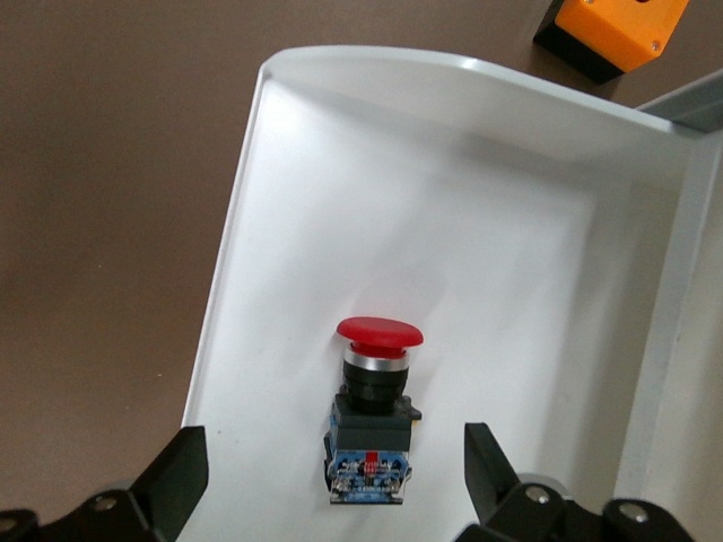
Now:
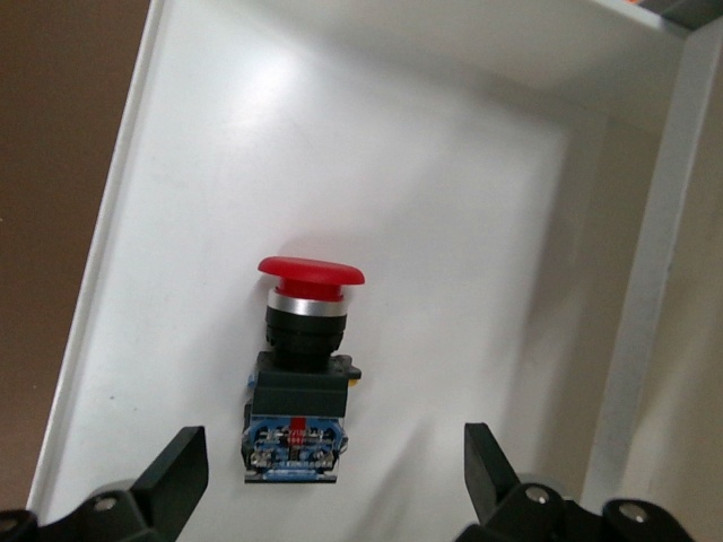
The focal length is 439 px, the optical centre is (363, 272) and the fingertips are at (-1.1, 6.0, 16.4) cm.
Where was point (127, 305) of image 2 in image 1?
[230, 358]
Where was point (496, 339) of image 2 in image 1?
[533, 379]
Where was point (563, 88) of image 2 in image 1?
[589, 161]
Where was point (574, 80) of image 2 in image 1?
[599, 156]
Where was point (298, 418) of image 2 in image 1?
[371, 453]
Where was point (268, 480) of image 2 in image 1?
[348, 502]
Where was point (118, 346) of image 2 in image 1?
[223, 390]
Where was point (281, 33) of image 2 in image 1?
[349, 130]
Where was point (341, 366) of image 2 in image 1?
[404, 407]
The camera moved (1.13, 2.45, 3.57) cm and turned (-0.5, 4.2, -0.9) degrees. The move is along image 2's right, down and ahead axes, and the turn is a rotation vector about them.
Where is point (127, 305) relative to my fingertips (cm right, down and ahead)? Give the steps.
Same point in image 1: (230, 358)
Lens distortion: small
Without the rotation = (230, 358) rotated by (0.5, -4.2, 0.9) degrees = (193, 354)
Disparity in x = 193 − 127 = 66 px
Pixels from centre = 193 − 363 = -170 px
Depth = (focal length × move right − pixels from centre × move ahead) ÷ disparity = (439 × 1.13 − (-170) × 3.57) ÷ 66 = (496.07 − (-606.9)) ÷ 66 = 1102.97 ÷ 66 = 16.7 cm
Right of the camera = (x − centre x) × depth ÷ focal length = (127 − 363) × 16.7 ÷ 439 = -9.0 cm
Down from the camera = (y − centre y) × depth ÷ focal length = (305 − 272) × 16.7 ÷ 439 = 1.3 cm
From the fingertips = (right, down, depth) − fingertips = (-9.0, 1.3, 16.7) − (-1.1, 6.0, 16.4) = (-7.9, -4.7, 0.3) cm
Between the fingers? no
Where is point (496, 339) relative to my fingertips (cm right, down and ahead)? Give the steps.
Same point in image 1: (533, 379)
Lens distortion: small
Without the rotation = (533, 379) rotated by (0.5, -4.2, 0.9) degrees = (495, 375)
Disparity in y = 375 − 339 = 36 px
Pixels from centre = 375 − 272 = 103 px
Depth = (focal length × move down − pixels from centre × move ahead) ÷ disparity = (439 × 2.45 − 103 × 3.57) ÷ 36 = (1075.55 − 367.71) ÷ 36 = 707.84 ÷ 36 = 19.7 cm
Right of the camera = (x − centre x) × depth ÷ focal length = (496 − 363) × 19.7 ÷ 439 = 6.0 cm
Down from the camera = (y − centre y) × depth ÷ focal length = (339 − 272) × 19.7 ÷ 439 = 3.0 cm
From the fingertips = (right, down, depth) − fingertips = (6.0, 3.0, 19.7) − (-1.1, 6.0, 16.4) = (7.1, -3.0, 3.3) cm
Between the fingers? no
